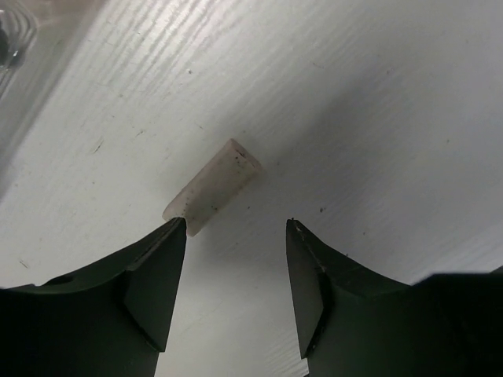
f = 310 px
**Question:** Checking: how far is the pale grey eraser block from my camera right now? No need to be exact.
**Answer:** That's 149 mm.

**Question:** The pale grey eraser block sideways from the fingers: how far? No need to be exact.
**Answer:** Looks like 11 mm to the left.

